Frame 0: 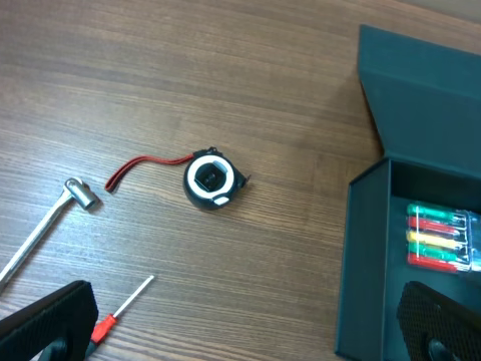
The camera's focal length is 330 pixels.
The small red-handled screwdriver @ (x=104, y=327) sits 0.29 m from the camera.
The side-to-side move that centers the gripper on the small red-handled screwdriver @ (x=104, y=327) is 0.13 m left.
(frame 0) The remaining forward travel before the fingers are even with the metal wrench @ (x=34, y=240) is 0.18 m.
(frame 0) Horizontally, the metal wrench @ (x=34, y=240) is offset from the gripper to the left.
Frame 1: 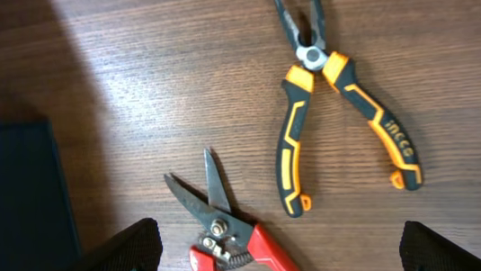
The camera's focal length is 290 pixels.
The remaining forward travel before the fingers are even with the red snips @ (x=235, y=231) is 0.09 m.
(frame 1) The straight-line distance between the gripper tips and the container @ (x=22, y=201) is 0.23 m.
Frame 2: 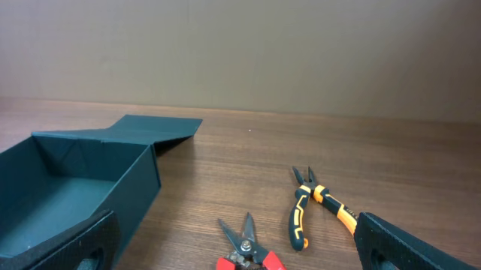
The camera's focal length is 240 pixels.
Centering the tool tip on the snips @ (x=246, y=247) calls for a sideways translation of 0.01 m right.
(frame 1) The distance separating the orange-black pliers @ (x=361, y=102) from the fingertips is 0.11 m.
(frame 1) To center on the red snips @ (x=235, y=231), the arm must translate left.
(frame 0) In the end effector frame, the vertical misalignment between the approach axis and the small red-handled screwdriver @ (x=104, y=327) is 0.17 m down.
